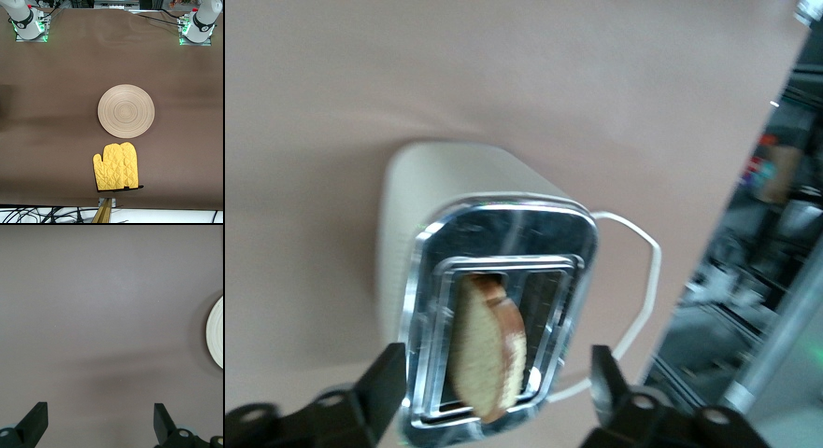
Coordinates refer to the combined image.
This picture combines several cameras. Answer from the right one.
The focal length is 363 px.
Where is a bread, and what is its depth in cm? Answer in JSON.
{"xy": [489, 347], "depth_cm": 24.9}
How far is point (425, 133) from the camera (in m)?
0.371
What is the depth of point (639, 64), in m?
0.440
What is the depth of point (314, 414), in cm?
10.2
